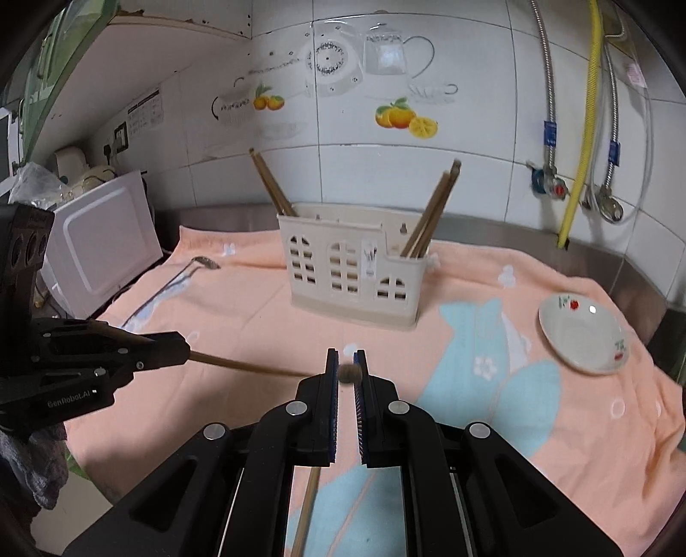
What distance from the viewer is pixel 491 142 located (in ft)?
1.045

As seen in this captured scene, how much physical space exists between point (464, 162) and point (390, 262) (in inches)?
8.97

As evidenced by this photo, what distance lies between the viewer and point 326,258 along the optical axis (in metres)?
0.328

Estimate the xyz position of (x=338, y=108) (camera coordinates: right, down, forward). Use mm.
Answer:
(-6, -300, 357)

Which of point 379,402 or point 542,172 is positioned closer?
point 379,402

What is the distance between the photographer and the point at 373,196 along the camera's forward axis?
1.422 ft

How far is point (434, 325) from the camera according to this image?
0.353 m

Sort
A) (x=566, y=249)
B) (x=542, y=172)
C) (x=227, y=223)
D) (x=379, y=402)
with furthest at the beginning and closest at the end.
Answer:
(x=227, y=223) → (x=566, y=249) → (x=542, y=172) → (x=379, y=402)

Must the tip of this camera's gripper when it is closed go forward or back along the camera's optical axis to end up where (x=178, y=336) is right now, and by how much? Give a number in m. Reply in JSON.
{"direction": "forward", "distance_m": 0.026}

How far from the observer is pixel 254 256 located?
500mm

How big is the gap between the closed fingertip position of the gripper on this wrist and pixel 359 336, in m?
0.217

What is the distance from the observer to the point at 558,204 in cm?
32.6

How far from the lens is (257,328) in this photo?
35.8 centimetres

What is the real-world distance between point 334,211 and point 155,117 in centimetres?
56.0

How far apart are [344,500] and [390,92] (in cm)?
51.5

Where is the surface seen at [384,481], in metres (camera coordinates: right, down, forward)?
(0.037, 0.167, 0.186)

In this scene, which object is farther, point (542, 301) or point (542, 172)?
point (542, 301)

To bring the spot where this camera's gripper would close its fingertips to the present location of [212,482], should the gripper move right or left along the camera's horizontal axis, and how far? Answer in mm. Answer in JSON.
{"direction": "left", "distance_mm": 34}

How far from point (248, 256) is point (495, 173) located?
48.0 cm

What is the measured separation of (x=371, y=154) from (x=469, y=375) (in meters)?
0.361

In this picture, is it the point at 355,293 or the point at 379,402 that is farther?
the point at 355,293

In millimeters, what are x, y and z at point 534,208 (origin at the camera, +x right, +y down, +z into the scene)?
(329, -143, 348)

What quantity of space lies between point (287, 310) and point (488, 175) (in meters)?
0.389

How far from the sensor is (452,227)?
0.397 metres

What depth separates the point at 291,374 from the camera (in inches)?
11.54

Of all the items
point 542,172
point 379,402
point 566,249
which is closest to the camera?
point 379,402

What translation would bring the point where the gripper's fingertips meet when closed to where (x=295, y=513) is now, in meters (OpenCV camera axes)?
(-0.041, 0.151, 0.033)
